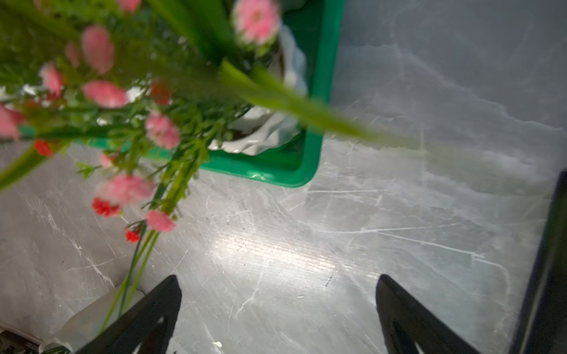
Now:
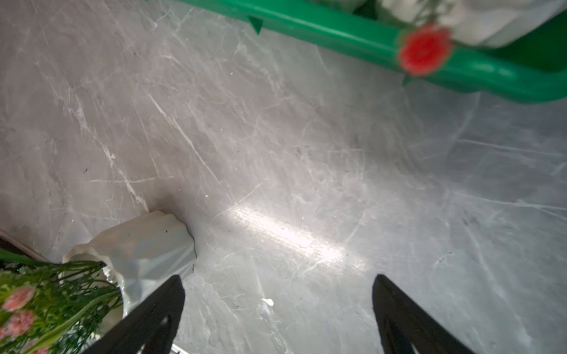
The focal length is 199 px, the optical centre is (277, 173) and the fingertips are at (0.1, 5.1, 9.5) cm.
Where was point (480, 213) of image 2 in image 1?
[340, 243]
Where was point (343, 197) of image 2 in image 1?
[246, 248]
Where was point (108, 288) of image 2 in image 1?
out of view
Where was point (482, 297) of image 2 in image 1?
[363, 308]
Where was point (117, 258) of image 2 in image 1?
[77, 341]
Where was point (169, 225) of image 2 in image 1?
[130, 296]
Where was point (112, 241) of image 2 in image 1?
[74, 326]
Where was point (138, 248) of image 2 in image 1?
[96, 327]
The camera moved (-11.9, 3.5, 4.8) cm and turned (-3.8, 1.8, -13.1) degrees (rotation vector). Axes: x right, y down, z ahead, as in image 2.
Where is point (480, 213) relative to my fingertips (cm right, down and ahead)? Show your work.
In image 1: (340, 243)
Lens distortion: small
With the camera's turn undone = (340, 243) rotated by (3.8, -1.8, 13.1) degrees = (316, 239)
Shift in x = 316 - 480 = -164 px
Pixels from centre = 316 - 277 = 39 px
Depth = (focal length × move right - pixels from centre × move ahead) / shift = (199 × (-11.9) - 39 × 4.8) / (-164) = (-2368.1 - 187.2) / (-164) = -2555.3 / (-164) = 15.6 cm
Right of the camera = (x - centre x) × depth / focal length = (480 - 277) × 15.6 / 199 = 15.9 cm
Down from the camera = (y - centre y) × depth / focal length = (213 - 173) × 15.6 / 199 = 3.1 cm
From the fingertips = (right, down, depth) - fingertips = (15.9, 3.1, 15.6) - (0.1, 5.1, 9.5) = (15.8, -2.0, 6.1) cm
Would closing now pinch that exact spot? no
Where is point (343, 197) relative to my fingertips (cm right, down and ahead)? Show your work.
In image 1: (246, 248)
Lens distortion: small
With the camera's turn undone = (246, 248) rotated by (3.8, -1.8, 13.1) degrees = (226, 224)
Shift in x = 226 - 343 = -117 px
Pixels from centre = 226 - 277 = -51 px
Depth = (focal length × move right - pixels from centre × move ahead) / shift = (199 × (-11.9) - (-51) × 4.8) / (-117) = (-2368.1 - (-244.8)) / (-117) = -2123.3 / (-117) = 18.1 cm
Right of the camera ≈ 6.0 cm
Down from the camera ≈ 2.0 cm
From the fingertips = (right, down, depth) - fingertips = (6.0, 2.0, 18.1) - (0.1, 5.1, 9.5) = (5.9, -3.1, 8.6) cm
Would closing now pinch that exact spot? no
